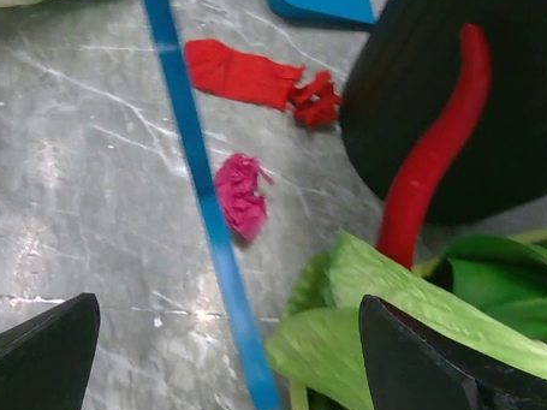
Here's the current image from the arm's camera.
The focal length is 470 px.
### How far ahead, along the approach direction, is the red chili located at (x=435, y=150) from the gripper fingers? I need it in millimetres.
Still 116 mm.

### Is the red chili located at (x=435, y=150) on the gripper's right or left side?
The red chili located at (x=435, y=150)? right.

